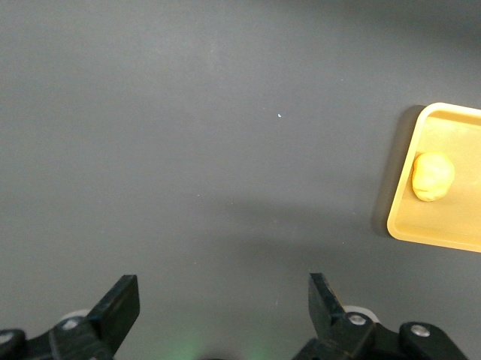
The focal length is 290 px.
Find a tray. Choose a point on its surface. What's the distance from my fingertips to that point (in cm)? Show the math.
Where the fingertips would meet: pixel (224, 293), depth ≈ 16.4 cm
Tray: pixel (446, 221), depth ≈ 58.6 cm
Ahead = object depth - fingertip depth = 58.6 - 16.4 = 42.2 cm
Right of the fingertips ≈ 42.4 cm
Down from the fingertips ≈ 1.6 cm
Distance = √(ahead² + right² + down²) = √(42.2² + 42.4² + 1.6²) = 59.8 cm
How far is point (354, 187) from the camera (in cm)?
57.1
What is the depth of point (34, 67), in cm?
51.5
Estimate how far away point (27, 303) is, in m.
0.618
